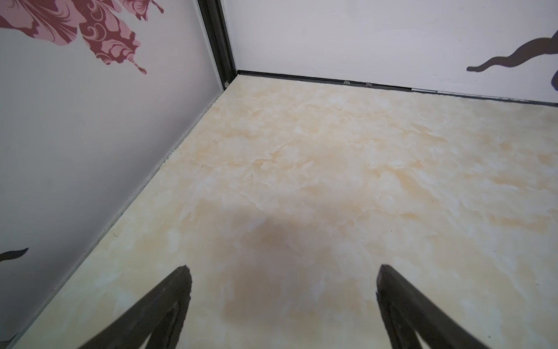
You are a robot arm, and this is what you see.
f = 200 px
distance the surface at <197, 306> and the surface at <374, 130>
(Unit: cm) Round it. 29 cm
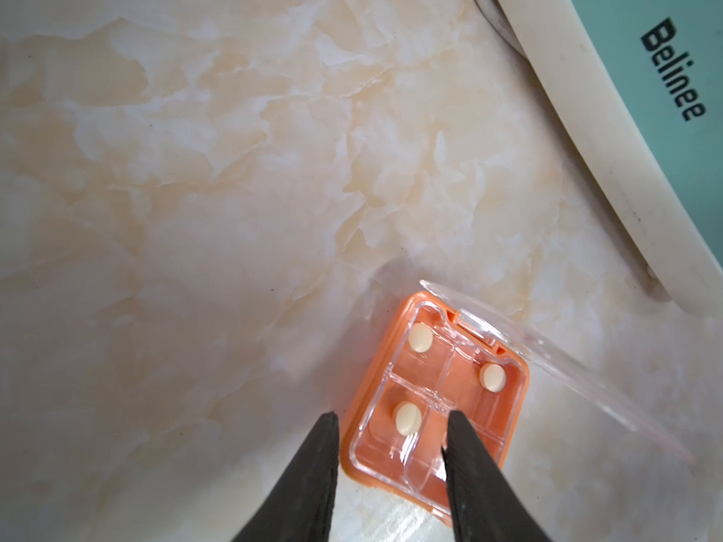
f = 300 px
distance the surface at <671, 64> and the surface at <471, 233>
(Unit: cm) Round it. 12 cm
